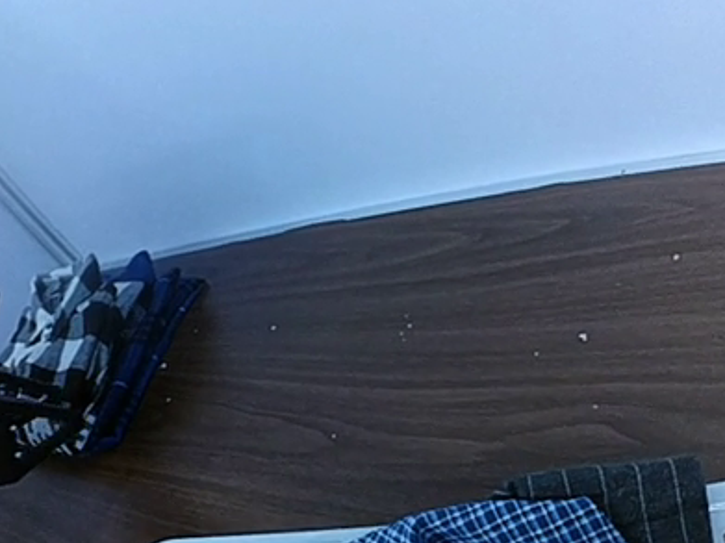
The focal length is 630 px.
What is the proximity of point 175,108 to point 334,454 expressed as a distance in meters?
0.41

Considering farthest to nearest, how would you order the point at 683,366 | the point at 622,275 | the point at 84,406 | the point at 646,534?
1. the point at 84,406
2. the point at 622,275
3. the point at 683,366
4. the point at 646,534

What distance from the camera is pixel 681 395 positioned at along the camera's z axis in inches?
12.28

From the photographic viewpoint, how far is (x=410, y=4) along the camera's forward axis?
1.519 feet

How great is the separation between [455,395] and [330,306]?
0.17 metres

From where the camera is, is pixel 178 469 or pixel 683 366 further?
pixel 178 469

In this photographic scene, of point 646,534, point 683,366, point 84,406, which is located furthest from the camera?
point 84,406

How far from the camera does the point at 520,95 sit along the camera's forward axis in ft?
1.59

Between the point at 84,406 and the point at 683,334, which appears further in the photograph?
the point at 84,406

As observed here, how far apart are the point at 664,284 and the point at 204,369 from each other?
0.40 metres

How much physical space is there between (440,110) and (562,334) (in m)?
0.23

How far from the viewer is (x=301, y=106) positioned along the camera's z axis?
0.58 meters

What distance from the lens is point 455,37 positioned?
470 mm

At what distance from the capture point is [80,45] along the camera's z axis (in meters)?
0.61

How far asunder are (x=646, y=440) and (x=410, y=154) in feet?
1.14

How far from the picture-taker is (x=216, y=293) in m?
0.65

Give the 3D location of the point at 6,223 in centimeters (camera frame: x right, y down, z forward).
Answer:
(-55.9, -8.1, 88.0)

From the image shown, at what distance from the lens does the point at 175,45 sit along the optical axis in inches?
22.58

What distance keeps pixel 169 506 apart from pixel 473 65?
425 millimetres

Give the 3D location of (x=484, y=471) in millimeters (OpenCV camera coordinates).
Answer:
(70, 115, 346)

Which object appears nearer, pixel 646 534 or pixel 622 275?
pixel 646 534

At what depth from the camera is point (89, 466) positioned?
0.55 meters

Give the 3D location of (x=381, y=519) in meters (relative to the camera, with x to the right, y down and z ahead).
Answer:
(0.010, 0.149, 0.357)
